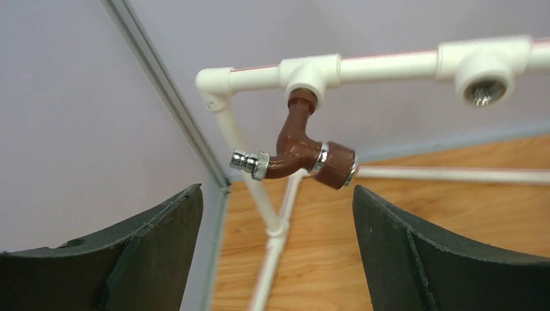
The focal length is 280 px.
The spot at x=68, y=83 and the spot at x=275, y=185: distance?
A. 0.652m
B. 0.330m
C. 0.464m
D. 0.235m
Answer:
C
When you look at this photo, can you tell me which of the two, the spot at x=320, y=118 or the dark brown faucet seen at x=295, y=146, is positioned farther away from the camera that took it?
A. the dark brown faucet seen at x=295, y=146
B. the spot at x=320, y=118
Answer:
B
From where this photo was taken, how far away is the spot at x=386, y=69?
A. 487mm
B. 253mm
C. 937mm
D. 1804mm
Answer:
B
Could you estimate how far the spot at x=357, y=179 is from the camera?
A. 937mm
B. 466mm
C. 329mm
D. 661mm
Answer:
D
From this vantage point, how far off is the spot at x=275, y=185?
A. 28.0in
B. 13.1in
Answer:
A
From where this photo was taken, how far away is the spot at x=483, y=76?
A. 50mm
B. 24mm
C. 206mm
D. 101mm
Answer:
C
